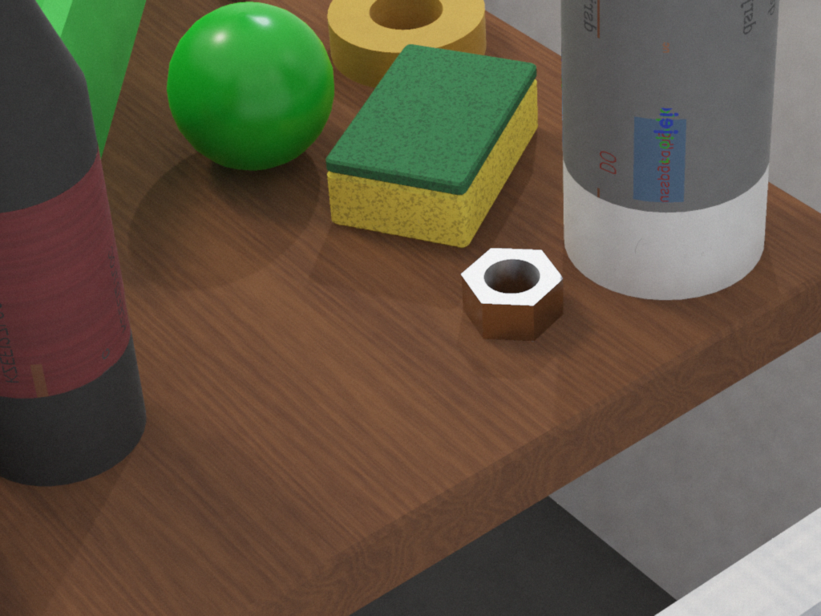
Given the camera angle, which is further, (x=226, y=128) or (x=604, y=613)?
(x=604, y=613)

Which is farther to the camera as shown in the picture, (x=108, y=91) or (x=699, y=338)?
(x=108, y=91)

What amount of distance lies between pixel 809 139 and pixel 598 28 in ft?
2.240

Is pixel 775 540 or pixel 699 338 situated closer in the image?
pixel 775 540

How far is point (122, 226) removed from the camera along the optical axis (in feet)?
2.729

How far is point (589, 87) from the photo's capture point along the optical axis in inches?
28.95

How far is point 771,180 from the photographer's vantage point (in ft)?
4.662

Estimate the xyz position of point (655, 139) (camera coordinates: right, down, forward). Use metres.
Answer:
(0.085, -0.059, 0.733)

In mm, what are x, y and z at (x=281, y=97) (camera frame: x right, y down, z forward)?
(-50, -81, 814)

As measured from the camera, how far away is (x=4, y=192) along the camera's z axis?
64.1cm

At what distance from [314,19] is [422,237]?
0.176 meters

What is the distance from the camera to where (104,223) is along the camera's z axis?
67.8cm

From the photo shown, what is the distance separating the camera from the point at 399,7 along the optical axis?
0.927 meters

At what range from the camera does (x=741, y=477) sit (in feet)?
5.271

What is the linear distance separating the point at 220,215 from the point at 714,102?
0.212 meters

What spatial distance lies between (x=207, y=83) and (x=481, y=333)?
14.9 cm

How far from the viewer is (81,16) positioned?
837 mm
